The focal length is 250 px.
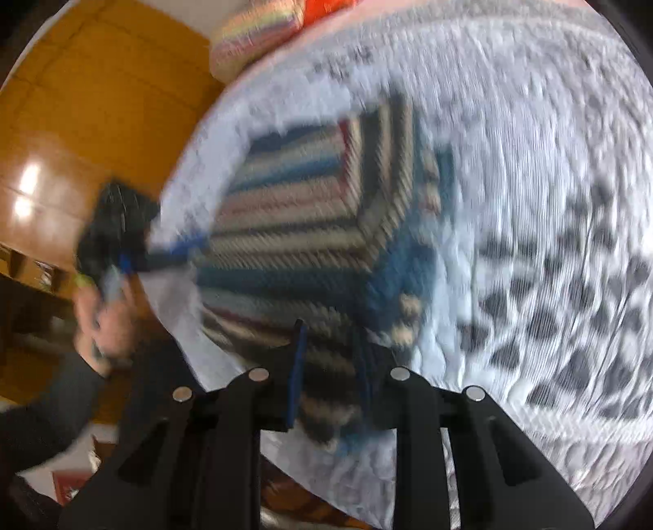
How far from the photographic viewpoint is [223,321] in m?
0.295

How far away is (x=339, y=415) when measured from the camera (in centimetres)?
17.2

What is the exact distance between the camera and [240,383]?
0.074 m

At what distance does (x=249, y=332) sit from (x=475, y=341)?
0.216 metres

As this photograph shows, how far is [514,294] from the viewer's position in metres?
0.123

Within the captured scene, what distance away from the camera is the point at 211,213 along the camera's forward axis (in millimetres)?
417

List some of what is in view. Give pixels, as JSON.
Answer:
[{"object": "sweater", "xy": [294, 203]}, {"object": "folded multicoloured cloth", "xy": [253, 36]}]

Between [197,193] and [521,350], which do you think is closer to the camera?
[521,350]

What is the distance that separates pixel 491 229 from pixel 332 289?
0.130 metres

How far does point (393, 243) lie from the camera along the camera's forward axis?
0.590 feet

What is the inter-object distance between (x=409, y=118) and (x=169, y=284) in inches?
20.40

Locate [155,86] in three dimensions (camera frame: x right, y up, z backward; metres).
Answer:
(-1.390, 1.468, -1.250)

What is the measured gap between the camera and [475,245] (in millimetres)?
146

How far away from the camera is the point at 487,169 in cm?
14.8

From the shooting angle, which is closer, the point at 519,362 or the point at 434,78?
the point at 519,362

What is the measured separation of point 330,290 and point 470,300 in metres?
0.110

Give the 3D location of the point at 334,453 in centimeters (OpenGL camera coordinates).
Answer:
(0.6, -15.3, -16.6)

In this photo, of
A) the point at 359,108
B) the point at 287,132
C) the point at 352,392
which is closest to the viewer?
the point at 352,392
